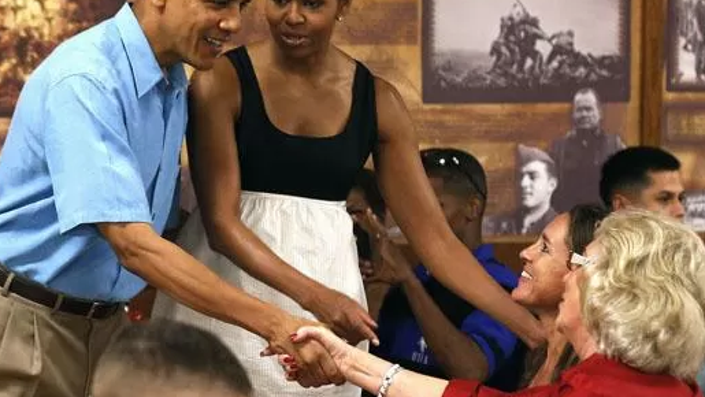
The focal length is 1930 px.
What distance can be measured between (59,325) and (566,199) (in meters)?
3.52

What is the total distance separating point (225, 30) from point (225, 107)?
30cm

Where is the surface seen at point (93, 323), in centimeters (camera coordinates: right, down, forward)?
(-53, 26, 397)

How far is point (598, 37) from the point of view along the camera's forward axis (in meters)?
7.17

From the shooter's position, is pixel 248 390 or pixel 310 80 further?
pixel 310 80

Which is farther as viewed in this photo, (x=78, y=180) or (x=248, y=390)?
(x=78, y=180)

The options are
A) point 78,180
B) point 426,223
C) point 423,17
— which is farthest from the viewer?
point 423,17

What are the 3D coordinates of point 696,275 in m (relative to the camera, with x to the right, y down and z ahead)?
(0.61, 0.14, 3.44)

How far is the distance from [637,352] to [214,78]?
1.20 metres

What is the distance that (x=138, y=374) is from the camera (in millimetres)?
2401

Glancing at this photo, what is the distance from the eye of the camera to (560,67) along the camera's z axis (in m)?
7.15

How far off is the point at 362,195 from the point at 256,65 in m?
1.69

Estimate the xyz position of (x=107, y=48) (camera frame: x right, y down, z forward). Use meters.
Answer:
(-0.49, -0.30, 3.85)

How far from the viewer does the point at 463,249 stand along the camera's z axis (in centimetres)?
448

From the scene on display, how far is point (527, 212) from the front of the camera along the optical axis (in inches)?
280

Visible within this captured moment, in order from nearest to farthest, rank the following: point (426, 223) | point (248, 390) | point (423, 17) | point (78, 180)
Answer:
1. point (248, 390)
2. point (78, 180)
3. point (426, 223)
4. point (423, 17)

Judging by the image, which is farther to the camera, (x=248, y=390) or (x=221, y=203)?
(x=221, y=203)

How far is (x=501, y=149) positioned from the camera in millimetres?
7100

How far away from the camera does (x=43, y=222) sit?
3.89 metres

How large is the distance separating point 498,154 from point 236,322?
3.43 metres

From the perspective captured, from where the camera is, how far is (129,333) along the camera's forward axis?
8.20 ft

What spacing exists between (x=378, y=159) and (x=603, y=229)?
1.01m

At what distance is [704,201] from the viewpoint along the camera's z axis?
731cm
